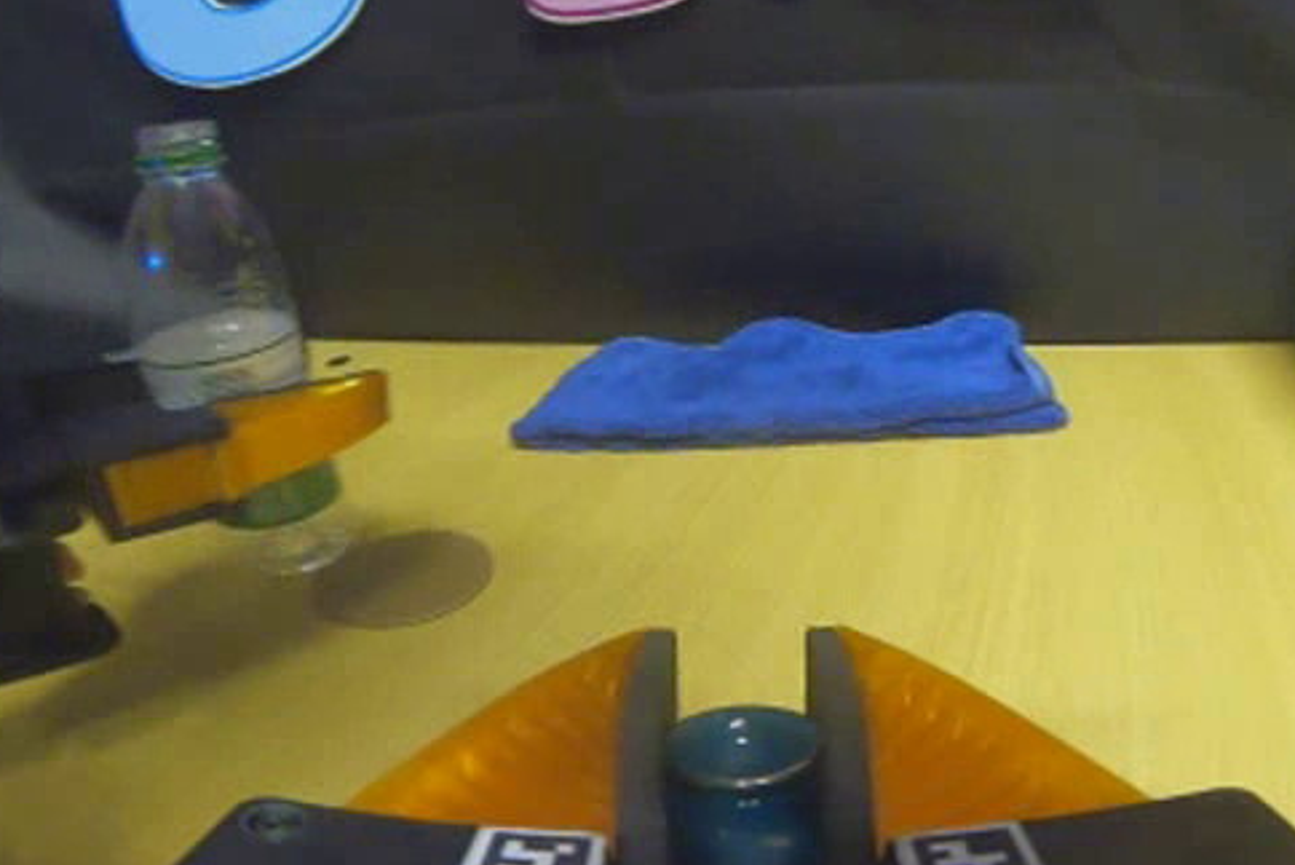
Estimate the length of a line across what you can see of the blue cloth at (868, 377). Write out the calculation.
Physical span ~ 33.7 cm
Edges: (553, 390), (1042, 370)
Apparent span = sqrt((1042 - 553)**2 + (390 - 370)**2) = 489 px
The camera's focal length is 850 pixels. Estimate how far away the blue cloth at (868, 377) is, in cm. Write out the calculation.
Depth = focal length * physical span / apparent span = 850 * 33.7 / 489 = 58.6 cm
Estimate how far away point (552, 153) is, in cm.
60.1
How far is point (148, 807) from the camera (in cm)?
24.8
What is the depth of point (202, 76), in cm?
60.4
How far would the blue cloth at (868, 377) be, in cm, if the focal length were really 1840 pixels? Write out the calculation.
Depth = focal length * physical span / apparent span = 1840 * 33.7 / 489 = 126.8 cm
